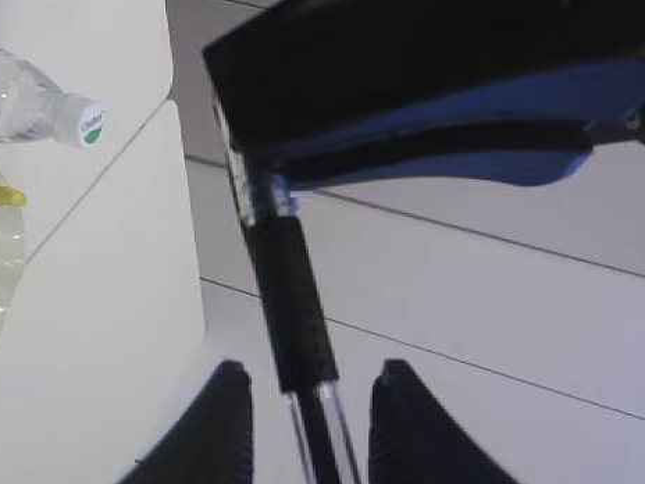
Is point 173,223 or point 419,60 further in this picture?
point 173,223

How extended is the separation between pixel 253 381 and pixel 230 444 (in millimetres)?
1310

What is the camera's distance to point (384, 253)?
160.7cm

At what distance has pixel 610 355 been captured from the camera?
1396 millimetres

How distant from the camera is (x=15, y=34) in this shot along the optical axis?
612mm

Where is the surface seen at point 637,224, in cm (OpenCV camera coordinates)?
(67.8, -3.8, 148.5)

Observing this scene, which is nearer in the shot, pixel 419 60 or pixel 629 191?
pixel 419 60

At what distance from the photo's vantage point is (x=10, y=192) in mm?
527

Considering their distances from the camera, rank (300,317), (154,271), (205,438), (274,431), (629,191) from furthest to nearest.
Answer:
(629,191) > (274,431) > (154,271) > (300,317) > (205,438)

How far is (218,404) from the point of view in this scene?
0.099m

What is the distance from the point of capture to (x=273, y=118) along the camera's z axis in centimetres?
12.0

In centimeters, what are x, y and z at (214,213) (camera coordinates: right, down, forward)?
(-26.7, -7.1, 168.4)

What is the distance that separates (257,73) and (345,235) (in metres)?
1.530

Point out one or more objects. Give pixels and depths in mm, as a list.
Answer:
- pen [291,306]: 111 mm

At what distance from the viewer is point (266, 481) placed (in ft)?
4.043

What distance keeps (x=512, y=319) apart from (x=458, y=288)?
0.440 ft

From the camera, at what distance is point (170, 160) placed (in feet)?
3.309

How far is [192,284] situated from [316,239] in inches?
17.68
